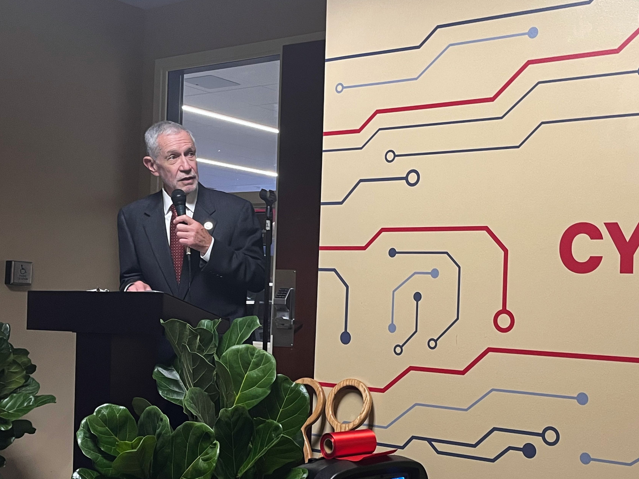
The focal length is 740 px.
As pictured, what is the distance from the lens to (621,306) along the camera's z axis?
189 cm

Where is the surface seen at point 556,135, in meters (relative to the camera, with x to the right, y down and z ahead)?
(0.64, -0.28, 2.00)

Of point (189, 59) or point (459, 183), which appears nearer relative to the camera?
point (459, 183)

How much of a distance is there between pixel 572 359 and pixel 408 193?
66 cm

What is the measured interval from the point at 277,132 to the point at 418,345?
2219mm

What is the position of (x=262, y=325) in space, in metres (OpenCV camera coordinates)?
(-0.33, 0.50, 4.28)

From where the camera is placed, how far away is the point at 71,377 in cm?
411

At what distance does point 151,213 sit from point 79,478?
2122 mm

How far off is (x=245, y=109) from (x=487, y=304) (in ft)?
9.64

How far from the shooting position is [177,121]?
14.9 feet

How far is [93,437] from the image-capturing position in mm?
1798

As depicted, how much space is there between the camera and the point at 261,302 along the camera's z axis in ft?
14.1

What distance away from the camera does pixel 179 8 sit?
4437 mm

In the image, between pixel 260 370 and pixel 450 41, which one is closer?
pixel 260 370

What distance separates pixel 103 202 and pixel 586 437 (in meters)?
3.21

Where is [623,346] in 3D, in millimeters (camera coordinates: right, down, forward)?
(766, 270, 1871)

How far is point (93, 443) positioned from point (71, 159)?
2.70 metres

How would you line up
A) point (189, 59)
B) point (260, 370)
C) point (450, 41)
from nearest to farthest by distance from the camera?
1. point (260, 370)
2. point (450, 41)
3. point (189, 59)

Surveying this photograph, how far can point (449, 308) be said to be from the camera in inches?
83.5

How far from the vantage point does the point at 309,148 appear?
3.77m

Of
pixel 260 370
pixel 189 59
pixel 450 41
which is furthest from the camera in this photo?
pixel 189 59

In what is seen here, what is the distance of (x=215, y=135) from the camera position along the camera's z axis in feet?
15.8
